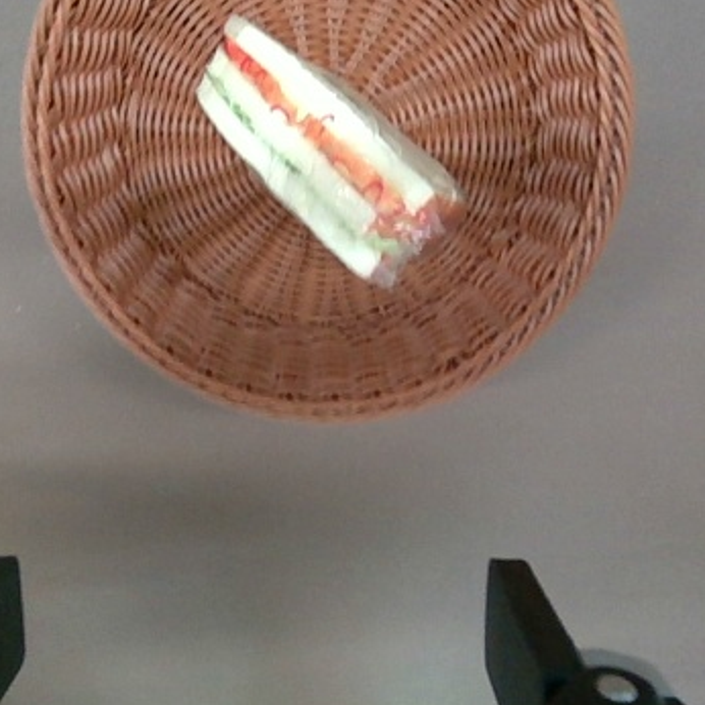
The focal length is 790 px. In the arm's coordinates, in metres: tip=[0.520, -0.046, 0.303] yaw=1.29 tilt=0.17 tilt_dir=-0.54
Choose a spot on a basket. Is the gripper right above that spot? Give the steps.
Basket: at (133, 286)
Spot straight below the gripper: (315, 242)
Gap right in the picture ≈ -0.099 m
Gap up in the picture ≈ -0.019 m
Picture right, in the arm's axes = (cos(yaw), sin(yaw)) = (cos(1.29), sin(1.29)) = (0.277, 0.961)
Picture up, in the arm's axes = (-sin(yaw), cos(yaw)) = (-0.961, 0.277)
Move = gap right · picture right + gap up · picture up = -0.099 · (0.277, 0.961) + (-0.019) · (-0.961, 0.277) = (-0.009, -0.100) m
Goal = tip + move = (0.520, -0.046) + (-0.009, -0.100) = (0.511, -0.146) m
Length of the move = √((-0.009)² + (-0.100)²) = 0.100 m
Lined up (within 0.02 m)? 0.100 ≥ 0.02, so no
